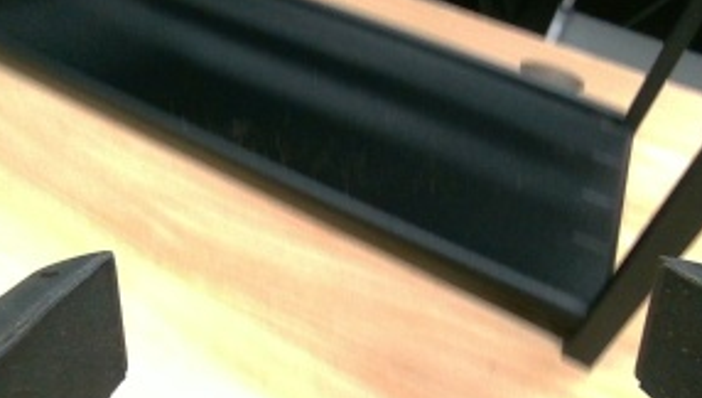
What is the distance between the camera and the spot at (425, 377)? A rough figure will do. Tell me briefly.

The spot at (425, 377) sits 19 centimeters from the camera.

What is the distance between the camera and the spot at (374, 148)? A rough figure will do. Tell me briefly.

The spot at (374, 148) sits 29 centimeters from the camera.

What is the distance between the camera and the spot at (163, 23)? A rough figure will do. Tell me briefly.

The spot at (163, 23) sits 37 centimeters from the camera.

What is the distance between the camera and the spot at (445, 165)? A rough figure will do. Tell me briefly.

The spot at (445, 165) sits 29 centimeters from the camera.

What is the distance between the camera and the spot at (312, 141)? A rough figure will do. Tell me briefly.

The spot at (312, 141) sits 29 centimeters from the camera.

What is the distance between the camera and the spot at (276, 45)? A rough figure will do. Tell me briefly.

The spot at (276, 45) sits 38 centimeters from the camera.

